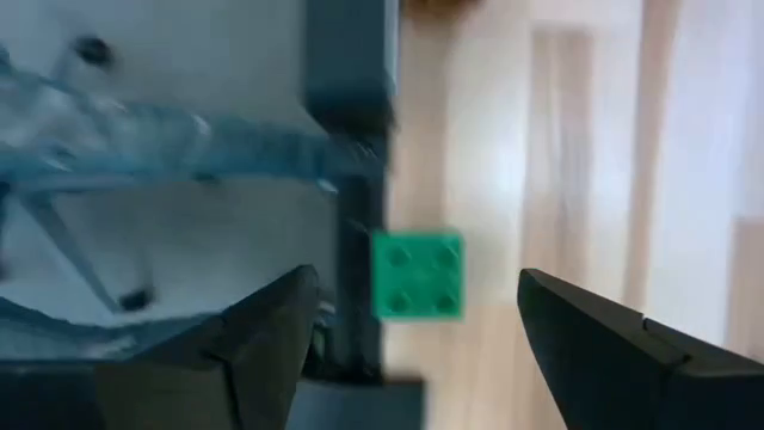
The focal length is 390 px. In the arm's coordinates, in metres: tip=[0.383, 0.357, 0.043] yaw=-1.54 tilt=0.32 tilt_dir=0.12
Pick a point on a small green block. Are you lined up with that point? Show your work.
Small green block: at (416, 275)
Going straight down, the gripper lands at: (414, 266)
Gap right in the picture ≈ 0.001 m
Gap up in the picture ≈ -0.003 m
Picture right, in the arm's axes = (cos(yaw), sin(yaw)) = (cos(-1.54), sin(-1.54)) = (0.031, -1.000)
Picture up, in the arm's axes = (-sin(yaw), cos(yaw)) = (1.000, 0.031)
Move = gap right × picture right + gap up × picture up = 0.001 × (0.031, -1.000) + (-0.003) × (1.000, 0.031) = (-0.003, -0.001) m
Goal = tip + move = (0.383, 0.357) + (-0.003, -0.001) = (0.380, 0.356) m
Distance to move = √((-0.003)² + (-0.001)²) = 0.003 m
Lined up (within 0.02 m)? 0.003 < 0.02, so yes
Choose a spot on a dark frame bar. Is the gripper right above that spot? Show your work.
Dark frame bar: at (358, 239)
Going straight down, the gripper lands at: (414, 266)
Gap right in the picture ≈ -0.022 m
Gap up in the picture ≈ 0.008 m
Picture right, in the arm's axes = (cos(yaw), sin(yaw)) = (cos(-1.54), sin(-1.54)) = (0.031, -1.000)
Picture up, in the arm's axes = (-sin(yaw), cos(yaw)) = (1.000, 0.031)
Move = gap right × picture right + gap up × picture up = -0.022 × (0.031, -1.000) + 0.008 × (1.000, 0.031) = (0.007, 0.022) m
Goal = tip + move = (0.383, 0.357) + (0.007, 0.022) = (0.390, 0.379) m
Distance to move = √(0.007² + 0.022²) = 0.023 m
Lined up (within 0.02 m)? 0.023 ≥ 0.02, so no
